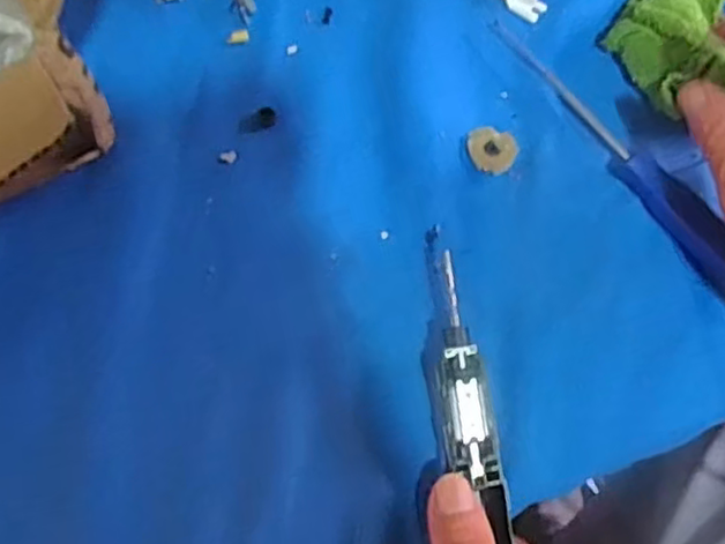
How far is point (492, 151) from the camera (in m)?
0.38
